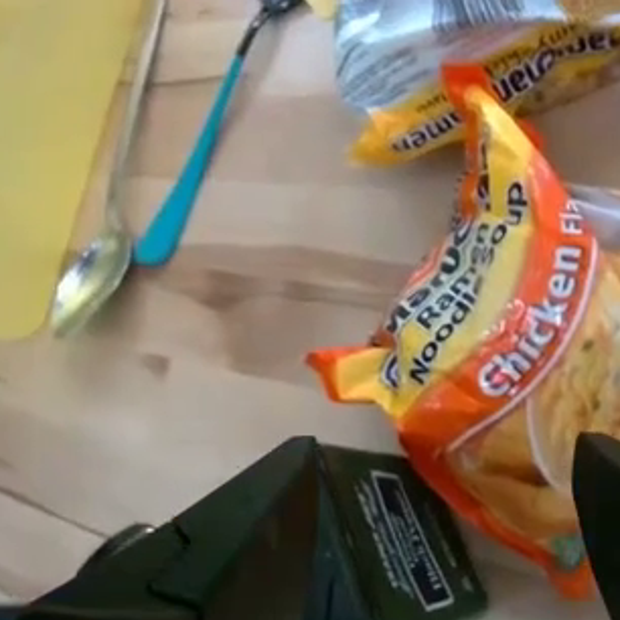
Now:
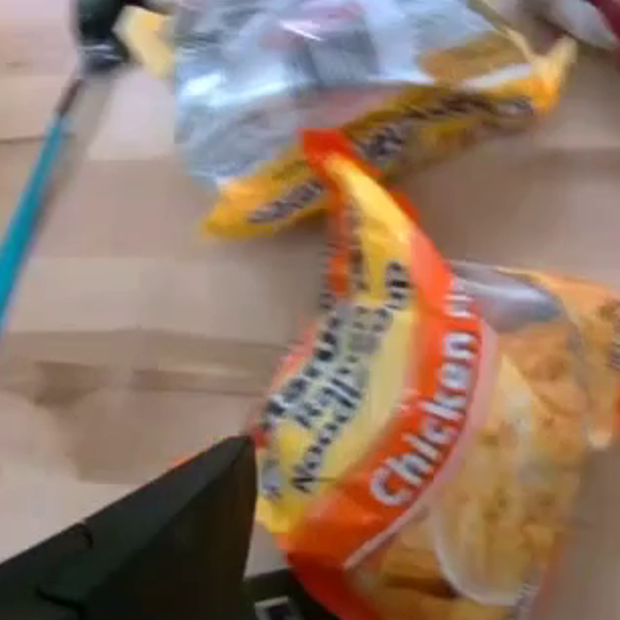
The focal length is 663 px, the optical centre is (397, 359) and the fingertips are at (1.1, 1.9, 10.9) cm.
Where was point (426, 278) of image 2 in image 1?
[543, 197]
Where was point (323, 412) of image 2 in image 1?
[442, 314]
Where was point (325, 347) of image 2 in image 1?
[449, 261]
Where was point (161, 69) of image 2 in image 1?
[327, 12]
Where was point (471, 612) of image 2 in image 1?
[557, 502]
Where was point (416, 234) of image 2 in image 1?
[537, 158]
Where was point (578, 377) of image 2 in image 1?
out of view
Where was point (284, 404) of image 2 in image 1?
[410, 308]
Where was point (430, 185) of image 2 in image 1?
[564, 120]
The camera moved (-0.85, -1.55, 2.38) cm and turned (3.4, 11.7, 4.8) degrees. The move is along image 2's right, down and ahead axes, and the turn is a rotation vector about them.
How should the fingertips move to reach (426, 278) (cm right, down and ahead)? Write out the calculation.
Match in image 1: (543, 197)
Lens distortion: small
With the camera's turn undone = (543, 197) rotated by (-3.4, -11.7, -4.8) degrees = (393, 236)
Disparity in y = 236 - 278 = -42 px
Pixels from centre = 236 - 359 = -123 px
Depth = (focal length × move down - pixels from centre × move ahead) / disparity = (663 × (-1.55) - (-123) × 2.38) / (-42) = (-1027.65 - (-292.74)) / (-42) = -734.91 / (-42) = 17.5 cm
Right of the camera = (x - centre x) × depth / focal length = (426 - 397) × 17.5 / 663 = 0.8 cm
Down from the camera = (y - centre y) × depth / focal length = (278 - 359) × 17.5 / 663 = -2.1 cm
From the fingertips = (right, down, depth) - fingertips = (0.8, -2.1, 17.5) - (1.1, 1.9, 10.9) = (-0.3, -4.0, 6.6) cm
Is that point where the fingertips would close? no
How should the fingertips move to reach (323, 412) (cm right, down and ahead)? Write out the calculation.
Match in image 1: (442, 314)
Lens distortion: small
With the camera's turn undone = (442, 314) rotated by (-3.4, -11.7, -4.8) degrees = (304, 355)
Disparity in y = 355 - 412 = -57 px
Pixels from centre = 355 - 359 = -4 px
Depth = (focal length × move down - pixels from centre × move ahead) / disparity = (663 × (-1.55) - (-4) × 2.38) / (-57) = (-1027.65 - (-9.52)) / (-57) = -1018.13 / (-57) = 17.9 cm
Right of the camera = (x - centre x) × depth / focal length = (323 - 397) × 17.9 / 663 = -2.0 cm
Down from the camera = (y - centre y) × depth / focal length = (412 - 359) × 17.9 / 663 = 1.4 cm
From the fingertips = (right, down, depth) - fingertips = (-2.0, 1.4, 17.9) - (1.1, 1.9, 10.9) = (-3.1, -0.5, 7.0) cm
Is that point where the fingertips would close? no
